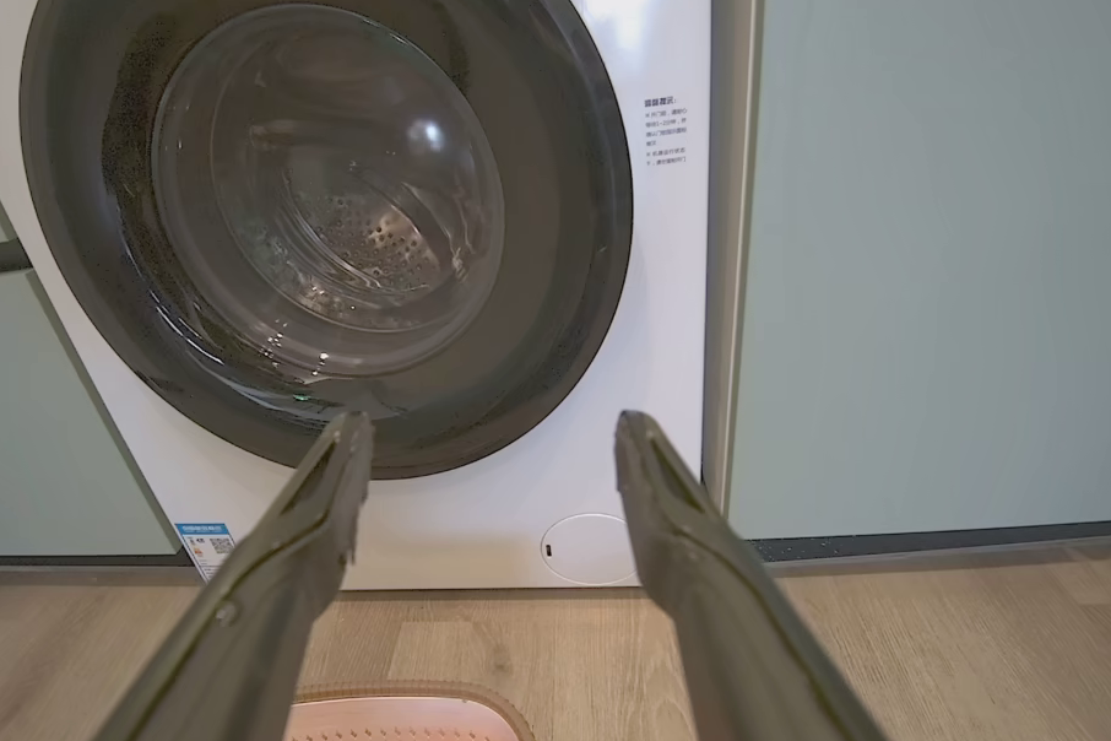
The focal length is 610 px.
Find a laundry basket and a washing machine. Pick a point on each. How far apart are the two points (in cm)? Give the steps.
Laundry basket: pixel (356, 723), depth: about 48.7 cm
Washing machine: pixel (334, 101), depth: about 47.8 cm
Difference across the image: about 50.1 cm
Depth difference = 48.7 - 47.8 = 0.9 cm
Distance = sqrt(difference across the image^2 + depth difference^2) = sqrt(50.1^2 + 0.9^2) = 50.1 cm
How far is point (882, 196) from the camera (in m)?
0.471
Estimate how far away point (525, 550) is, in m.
0.661
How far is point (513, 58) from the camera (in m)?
0.415
